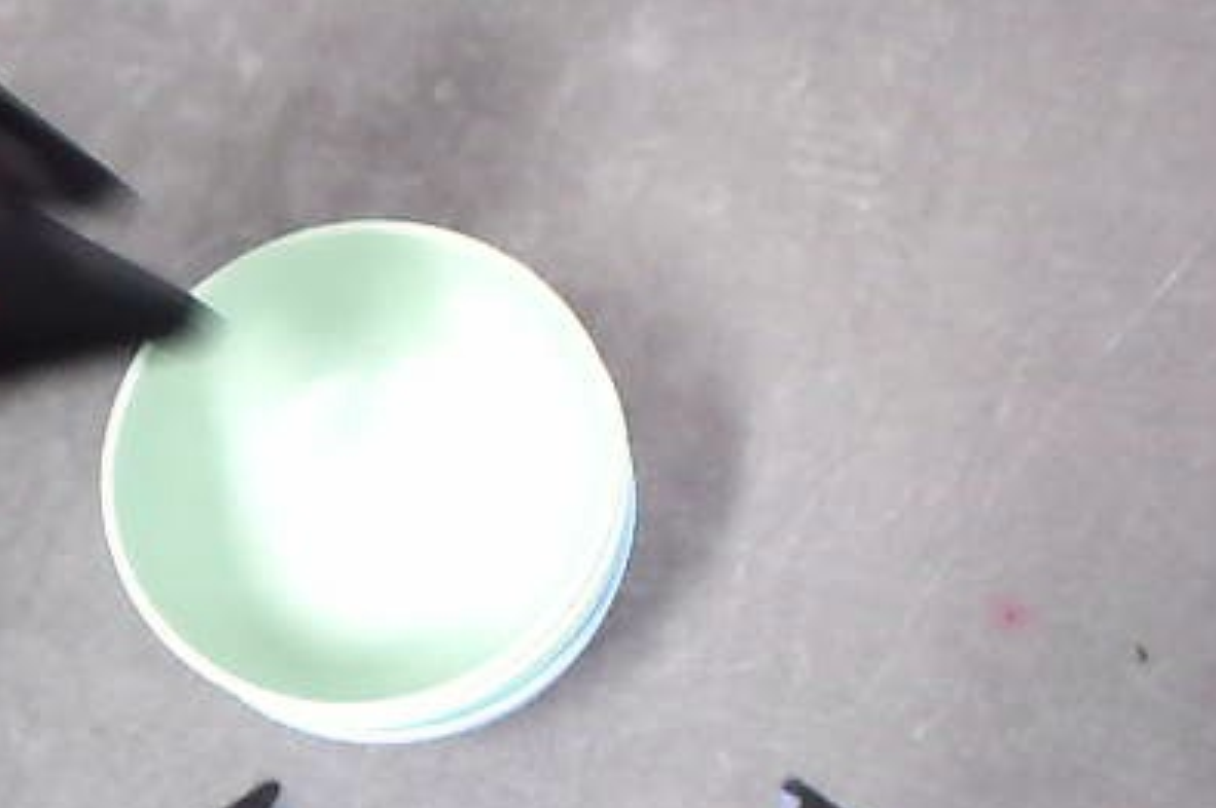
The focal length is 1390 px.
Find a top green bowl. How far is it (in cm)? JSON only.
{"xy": [368, 479], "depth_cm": 42.4}
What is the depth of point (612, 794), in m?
0.40
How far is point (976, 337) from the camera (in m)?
0.44
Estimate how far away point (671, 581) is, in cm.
42.2
